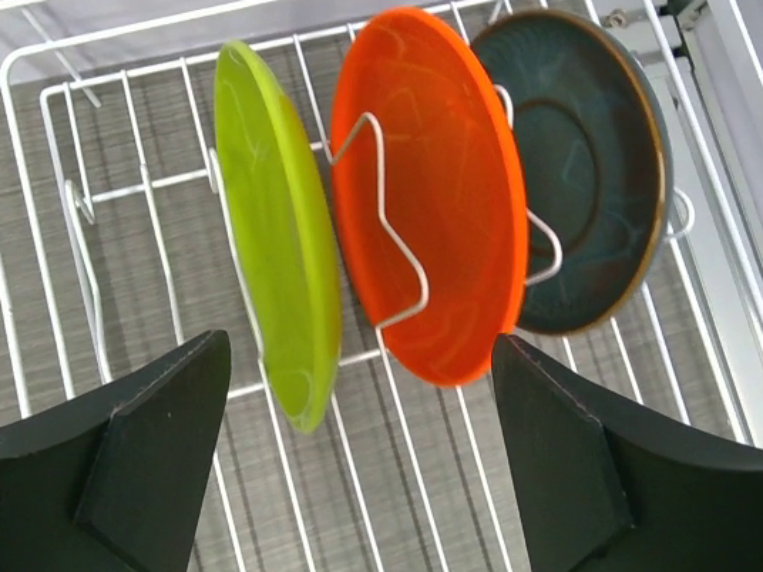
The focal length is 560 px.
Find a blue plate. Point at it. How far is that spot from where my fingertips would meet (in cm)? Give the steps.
Where the fingertips would meet: pixel (357, 344), depth ~ 14.9 cm
Blue plate: pixel (592, 171), depth ~ 20.8 cm
Ahead = object depth - fingertip depth = 20.8 - 14.9 = 5.9 cm
Right of the fingertips ~ 8.7 cm
Down from the fingertips ~ -5.7 cm
Distance = sqrt(ahead**2 + right**2 + down**2) = sqrt(5.9**2 + 8.7**2 + (-5.7)**2) = 12.0 cm
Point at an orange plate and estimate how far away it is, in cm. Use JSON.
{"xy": [437, 208], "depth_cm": 21.8}
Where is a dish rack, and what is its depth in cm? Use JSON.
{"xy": [17, 241], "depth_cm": 28.8}
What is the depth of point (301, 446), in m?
0.288
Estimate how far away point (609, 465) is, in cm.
7.6
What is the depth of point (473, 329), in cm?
20.5
